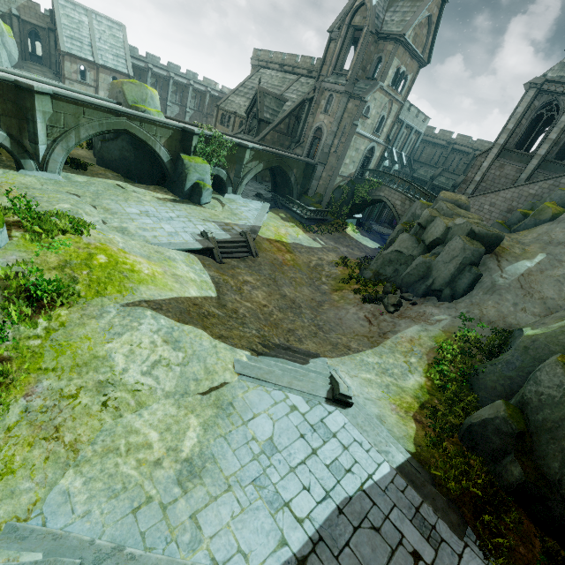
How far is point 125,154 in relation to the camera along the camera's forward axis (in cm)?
2155

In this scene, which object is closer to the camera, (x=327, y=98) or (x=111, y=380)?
(x=111, y=380)

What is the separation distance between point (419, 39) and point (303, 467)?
128ft

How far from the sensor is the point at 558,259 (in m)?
17.1

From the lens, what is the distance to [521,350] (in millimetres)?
11500

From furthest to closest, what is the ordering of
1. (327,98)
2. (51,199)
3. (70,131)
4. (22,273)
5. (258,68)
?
(258,68), (327,98), (70,131), (51,199), (22,273)

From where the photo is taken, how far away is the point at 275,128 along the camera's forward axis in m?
35.7

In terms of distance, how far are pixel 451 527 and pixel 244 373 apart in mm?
6922

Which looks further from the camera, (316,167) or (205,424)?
(316,167)

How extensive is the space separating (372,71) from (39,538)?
38623 millimetres

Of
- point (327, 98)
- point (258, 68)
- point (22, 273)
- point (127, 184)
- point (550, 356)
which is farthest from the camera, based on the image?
point (258, 68)

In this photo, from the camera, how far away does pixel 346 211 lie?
114 feet

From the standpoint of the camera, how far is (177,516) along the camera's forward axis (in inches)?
229

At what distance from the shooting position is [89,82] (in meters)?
40.4

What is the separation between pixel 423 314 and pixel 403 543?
11718 millimetres

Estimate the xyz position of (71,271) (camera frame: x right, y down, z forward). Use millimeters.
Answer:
(-7192, -375, 9609)

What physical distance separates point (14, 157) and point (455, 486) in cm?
2581

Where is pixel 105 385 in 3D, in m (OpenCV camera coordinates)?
(-4.60, 2.67, 7.34)

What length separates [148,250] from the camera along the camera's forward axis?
13711 millimetres

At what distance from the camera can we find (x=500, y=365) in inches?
469

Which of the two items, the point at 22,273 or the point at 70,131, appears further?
the point at 70,131

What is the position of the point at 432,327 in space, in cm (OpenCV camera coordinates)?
(813, 247, 1535)

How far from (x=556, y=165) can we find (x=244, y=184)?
90.3 ft
